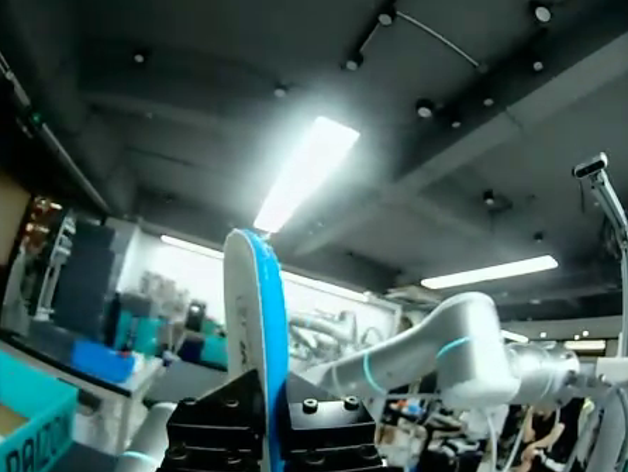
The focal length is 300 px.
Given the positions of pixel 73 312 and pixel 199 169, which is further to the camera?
pixel 199 169

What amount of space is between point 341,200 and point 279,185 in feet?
4.314

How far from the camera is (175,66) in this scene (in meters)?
1.964

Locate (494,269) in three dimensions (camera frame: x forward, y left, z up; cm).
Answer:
(304.3, -215.5, -33.0)

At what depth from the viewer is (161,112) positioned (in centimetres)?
242.7

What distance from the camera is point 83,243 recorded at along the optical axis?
1.413 meters

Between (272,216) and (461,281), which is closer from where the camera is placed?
(272,216)

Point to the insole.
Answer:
[259,330]

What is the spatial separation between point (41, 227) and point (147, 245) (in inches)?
70.49

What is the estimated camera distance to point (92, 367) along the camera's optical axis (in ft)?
3.421

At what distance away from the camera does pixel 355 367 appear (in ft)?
1.703

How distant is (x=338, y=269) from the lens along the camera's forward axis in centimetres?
461.1

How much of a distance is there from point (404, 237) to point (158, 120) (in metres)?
3.148

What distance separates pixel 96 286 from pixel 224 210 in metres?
2.725

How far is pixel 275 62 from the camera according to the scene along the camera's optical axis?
189.4cm

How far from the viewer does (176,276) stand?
417.9cm

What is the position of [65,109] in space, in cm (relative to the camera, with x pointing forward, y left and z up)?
(208.2, 247.7, 143.9)

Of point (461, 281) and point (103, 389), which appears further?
point (461, 281)
